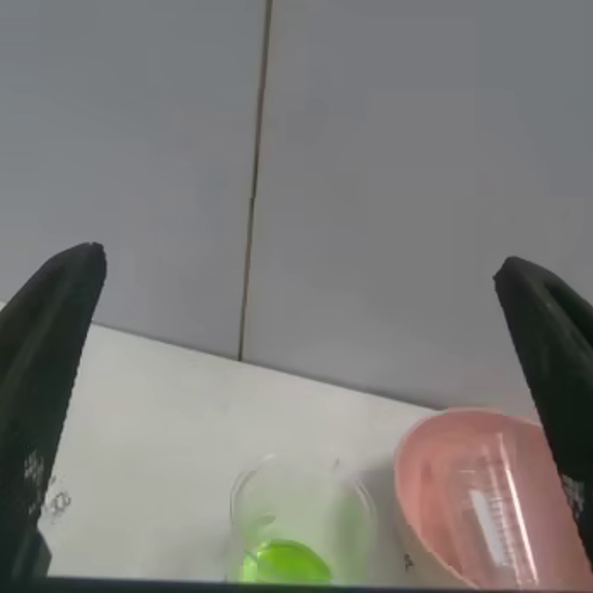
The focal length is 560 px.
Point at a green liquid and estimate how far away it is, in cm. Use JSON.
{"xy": [282, 561], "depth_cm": 37.9}
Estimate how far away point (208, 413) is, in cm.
48.9
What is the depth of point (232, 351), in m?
0.54
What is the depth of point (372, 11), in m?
0.34
